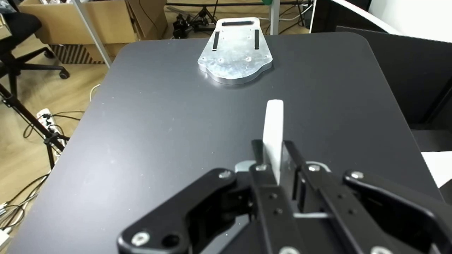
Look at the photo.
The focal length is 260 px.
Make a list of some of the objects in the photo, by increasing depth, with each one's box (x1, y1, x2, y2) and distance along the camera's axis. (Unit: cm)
silver metal plate: [198, 18, 273, 85], 68.7 cm
black tripod: [0, 84, 69, 169], 106.6 cm
white power strip: [0, 230, 11, 251], 113.6 cm
cardboard box: [0, 14, 12, 40], 157.7 cm
white power strip: [36, 108, 66, 146], 162.6 cm
black office chair: [0, 12, 70, 97], 167.6 cm
cardboard box: [18, 0, 167, 44], 178.1 cm
cardboard box: [49, 11, 167, 64], 209.8 cm
black tripod: [168, 6, 217, 39], 244.5 cm

